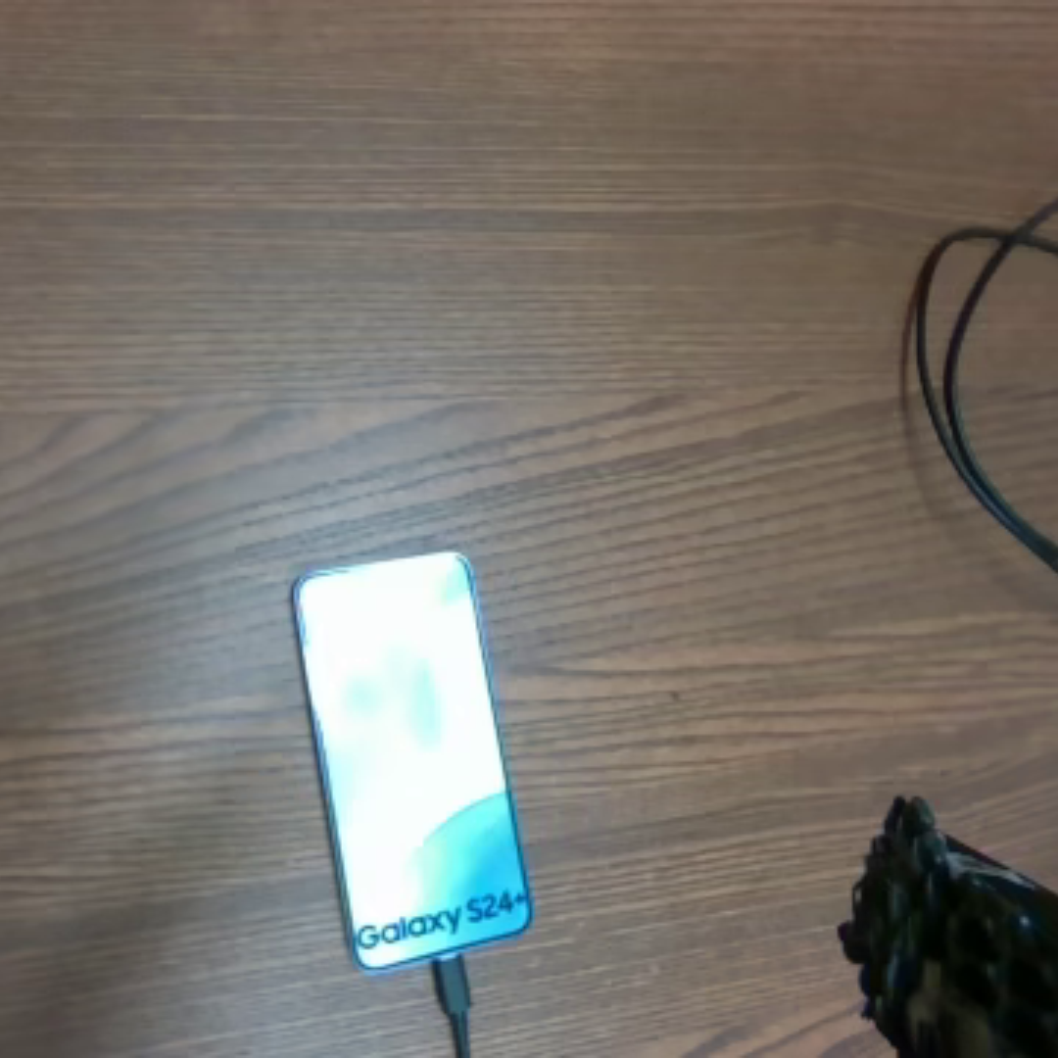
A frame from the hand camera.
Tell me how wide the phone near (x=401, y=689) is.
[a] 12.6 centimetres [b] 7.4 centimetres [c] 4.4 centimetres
b
